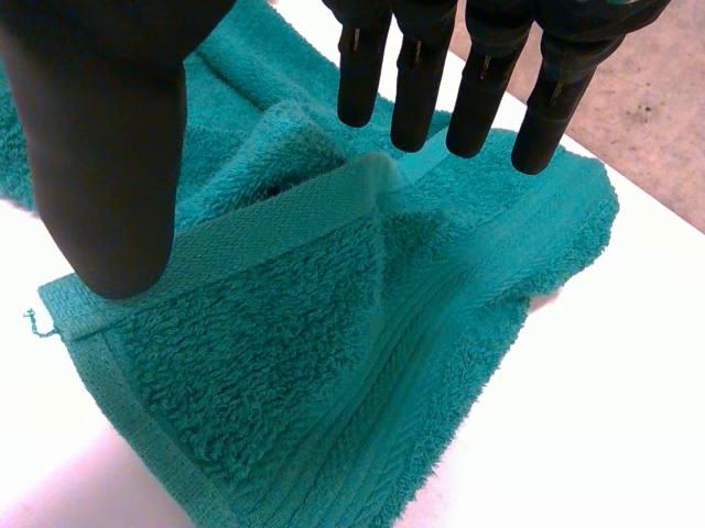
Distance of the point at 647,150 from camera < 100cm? Yes.
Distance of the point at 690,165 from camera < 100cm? Yes.
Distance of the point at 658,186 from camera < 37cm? No.
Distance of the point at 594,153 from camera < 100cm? Yes.
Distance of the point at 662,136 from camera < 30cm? No.
